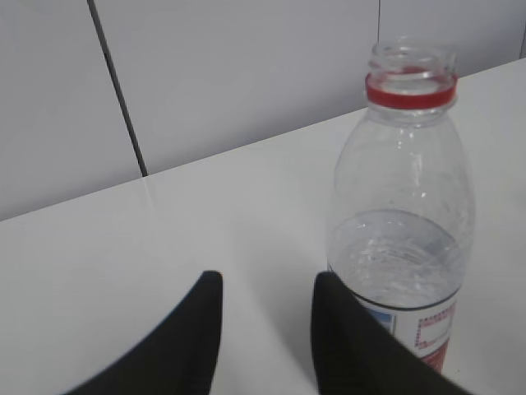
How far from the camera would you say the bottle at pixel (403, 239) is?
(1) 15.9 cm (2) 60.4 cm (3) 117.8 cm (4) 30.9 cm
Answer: (1) 15.9 cm
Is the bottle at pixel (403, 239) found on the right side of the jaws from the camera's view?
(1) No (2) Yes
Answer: (2) Yes
